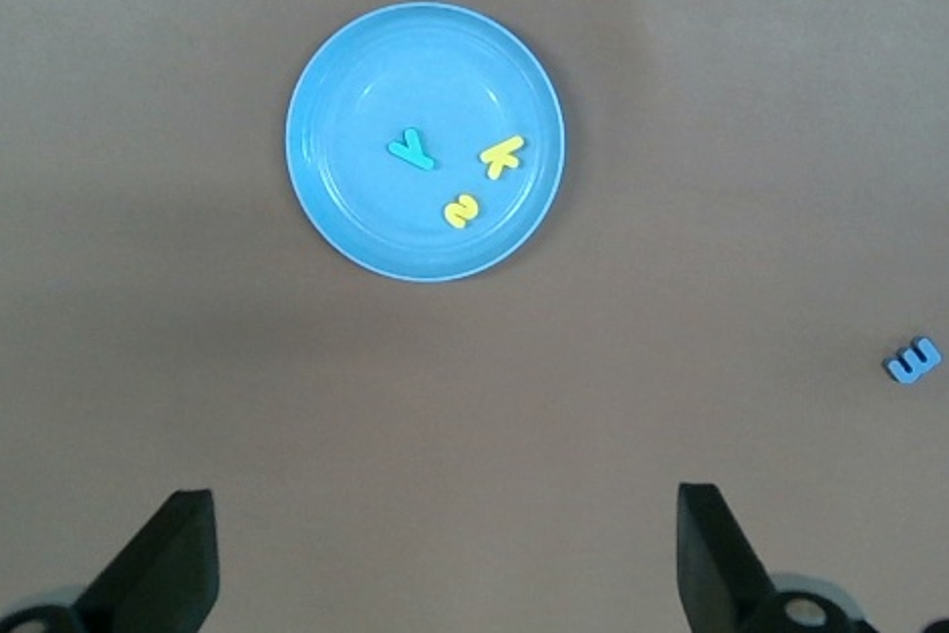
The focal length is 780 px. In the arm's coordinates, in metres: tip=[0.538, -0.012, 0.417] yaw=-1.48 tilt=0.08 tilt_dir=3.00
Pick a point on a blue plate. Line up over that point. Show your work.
Blue plate: at (373, 99)
Spot straight below the gripper: (497, 195)
Gap right in the image ≈ -0.087 m
Gap up in the image ≈ 0.072 m
Image right, in the arm's axes = (cos(yaw), sin(yaw)) = (cos(-1.48), sin(-1.48)) = (0.091, -0.996)
Image up, in the arm's axes = (-sin(yaw), cos(yaw)) = (0.996, 0.091)
Move = gap right · image right + gap up · image up = -0.087 · (0.091, -0.996) + 0.072 · (0.996, 0.091) = (0.064, 0.093) m
Goal = tip + move = (0.538, -0.012) + (0.064, 0.093) = (0.602, 0.081) m
Distance to move = √(0.064² + 0.093²) = 0.113 m
Lined up before moving (within 0.02 m)? 0.113 ≥ 0.02, so no
